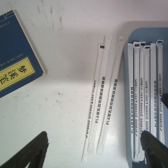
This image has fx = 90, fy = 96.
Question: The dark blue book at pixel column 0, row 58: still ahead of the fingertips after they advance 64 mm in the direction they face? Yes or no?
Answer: yes

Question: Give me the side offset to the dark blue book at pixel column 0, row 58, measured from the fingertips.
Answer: 18.1 cm to the left

